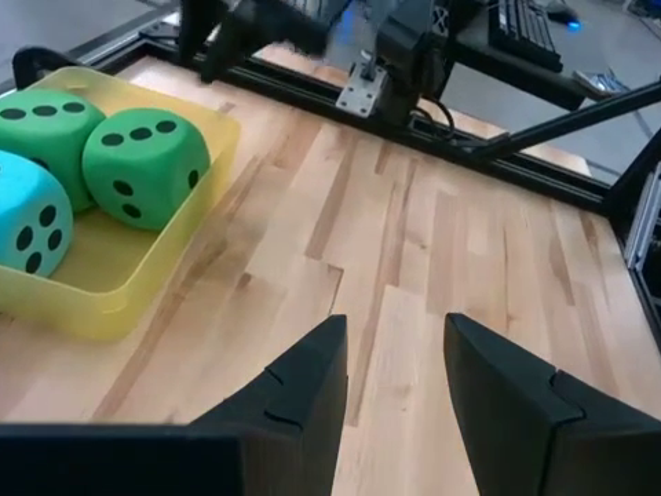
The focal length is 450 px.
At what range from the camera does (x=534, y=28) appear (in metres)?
0.953

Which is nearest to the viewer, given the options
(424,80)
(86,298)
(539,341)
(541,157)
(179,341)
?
(86,298)

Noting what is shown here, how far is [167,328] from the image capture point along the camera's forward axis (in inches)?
13.87

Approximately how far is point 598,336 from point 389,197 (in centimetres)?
28.0

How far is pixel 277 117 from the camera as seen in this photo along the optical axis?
0.612 meters

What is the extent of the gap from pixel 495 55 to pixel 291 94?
0.491 meters

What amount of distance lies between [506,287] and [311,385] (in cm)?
45.5

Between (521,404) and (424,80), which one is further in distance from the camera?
(424,80)

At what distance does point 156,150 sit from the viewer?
36.4 cm

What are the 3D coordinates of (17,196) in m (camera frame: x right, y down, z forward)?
(-0.210, -0.035, 0.312)

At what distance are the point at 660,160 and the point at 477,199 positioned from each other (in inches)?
10.03

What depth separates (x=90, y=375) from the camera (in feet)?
1.029

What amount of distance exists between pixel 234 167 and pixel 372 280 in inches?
8.20

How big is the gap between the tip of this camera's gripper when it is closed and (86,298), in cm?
24.9

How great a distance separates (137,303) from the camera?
0.333m

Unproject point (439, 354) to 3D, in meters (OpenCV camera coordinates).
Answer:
(0.099, 0.096, 0.394)

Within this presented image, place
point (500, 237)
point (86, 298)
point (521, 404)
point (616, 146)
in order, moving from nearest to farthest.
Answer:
point (521, 404), point (86, 298), point (500, 237), point (616, 146)

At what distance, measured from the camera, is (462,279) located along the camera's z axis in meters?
0.472

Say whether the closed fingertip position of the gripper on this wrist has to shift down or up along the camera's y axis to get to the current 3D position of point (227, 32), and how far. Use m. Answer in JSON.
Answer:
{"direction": "up", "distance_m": 0.197}

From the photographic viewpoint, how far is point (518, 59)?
2.881 feet

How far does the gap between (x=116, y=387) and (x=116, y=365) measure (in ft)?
0.056

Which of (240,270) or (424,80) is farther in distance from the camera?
(424,80)

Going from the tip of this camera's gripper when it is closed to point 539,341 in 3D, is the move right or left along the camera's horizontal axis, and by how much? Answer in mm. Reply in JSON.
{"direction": "right", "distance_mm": 192}

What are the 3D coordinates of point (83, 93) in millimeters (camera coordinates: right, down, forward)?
(-249, -157, 466)

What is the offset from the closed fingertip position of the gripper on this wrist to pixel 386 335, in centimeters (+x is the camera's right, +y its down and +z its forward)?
(3.3, 5.8, 28.7)

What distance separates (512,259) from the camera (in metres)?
0.517

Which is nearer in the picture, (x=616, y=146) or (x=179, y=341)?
(x=179, y=341)
